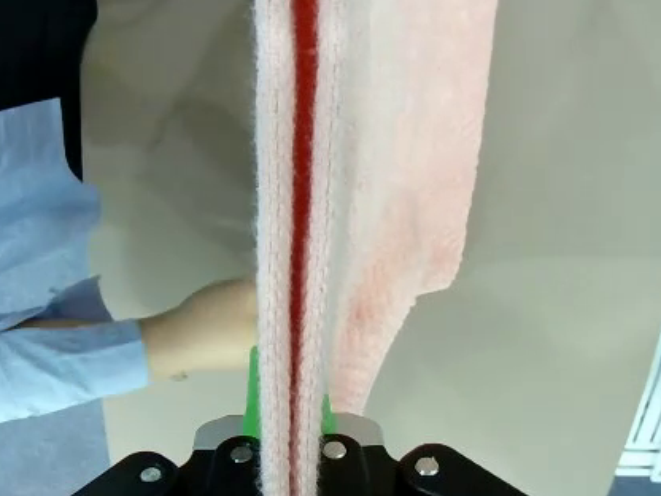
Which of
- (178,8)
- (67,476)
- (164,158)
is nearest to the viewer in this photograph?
(178,8)

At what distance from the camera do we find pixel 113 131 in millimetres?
527

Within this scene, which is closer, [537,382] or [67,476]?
[537,382]

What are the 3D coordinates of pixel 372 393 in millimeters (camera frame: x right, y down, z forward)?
(44, 147, 571)

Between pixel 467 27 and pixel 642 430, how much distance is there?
2.007 ft

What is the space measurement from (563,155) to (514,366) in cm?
20.9

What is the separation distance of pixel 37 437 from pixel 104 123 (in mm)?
1724

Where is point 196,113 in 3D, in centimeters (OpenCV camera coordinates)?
(-12.3, -12.4, 51.2)

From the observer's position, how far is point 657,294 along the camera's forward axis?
502 mm

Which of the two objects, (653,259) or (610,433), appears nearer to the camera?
(653,259)

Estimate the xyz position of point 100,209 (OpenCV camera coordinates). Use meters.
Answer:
(-0.232, -0.039, 0.551)

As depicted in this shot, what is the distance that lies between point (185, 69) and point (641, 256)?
1.519ft

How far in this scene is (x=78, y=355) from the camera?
15.74 inches

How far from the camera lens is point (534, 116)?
47.4 cm

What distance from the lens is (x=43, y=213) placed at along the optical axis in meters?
0.452

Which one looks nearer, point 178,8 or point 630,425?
point 178,8

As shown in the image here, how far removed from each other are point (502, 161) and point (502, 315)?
146 millimetres

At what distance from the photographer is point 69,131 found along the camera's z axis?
517 mm

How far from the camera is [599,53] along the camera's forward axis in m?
0.448

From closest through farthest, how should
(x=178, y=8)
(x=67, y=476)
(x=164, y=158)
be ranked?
(x=178, y=8) < (x=164, y=158) < (x=67, y=476)

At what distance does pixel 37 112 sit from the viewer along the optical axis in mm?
448

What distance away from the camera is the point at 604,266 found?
503 mm

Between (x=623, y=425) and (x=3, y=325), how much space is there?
60.5 centimetres
